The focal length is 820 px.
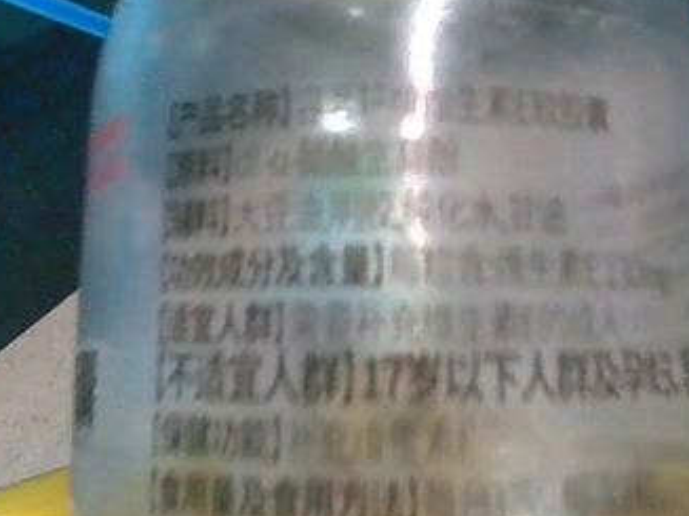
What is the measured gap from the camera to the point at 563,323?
51 mm

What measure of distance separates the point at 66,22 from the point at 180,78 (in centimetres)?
61.2

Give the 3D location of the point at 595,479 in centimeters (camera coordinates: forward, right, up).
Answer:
(5.0, 1.5, -1.3)

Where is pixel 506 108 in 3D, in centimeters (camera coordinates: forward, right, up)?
(5.1, 1.0, 1.0)

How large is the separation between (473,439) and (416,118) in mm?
20

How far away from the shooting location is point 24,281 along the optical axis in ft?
1.981

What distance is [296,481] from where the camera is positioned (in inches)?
1.96

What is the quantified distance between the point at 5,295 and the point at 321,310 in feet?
1.945

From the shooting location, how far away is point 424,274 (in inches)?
1.96

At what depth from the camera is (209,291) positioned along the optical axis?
0.172 ft

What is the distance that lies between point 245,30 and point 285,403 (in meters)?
0.024

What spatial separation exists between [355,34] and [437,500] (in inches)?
1.13

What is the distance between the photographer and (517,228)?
5.1cm

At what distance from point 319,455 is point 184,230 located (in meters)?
0.016

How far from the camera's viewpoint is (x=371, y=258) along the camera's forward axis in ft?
0.164

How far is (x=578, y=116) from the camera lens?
0.172 ft

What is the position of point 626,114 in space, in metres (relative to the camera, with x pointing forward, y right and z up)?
(0.054, 0.019, 0.010)

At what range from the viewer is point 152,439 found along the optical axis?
2.12 inches
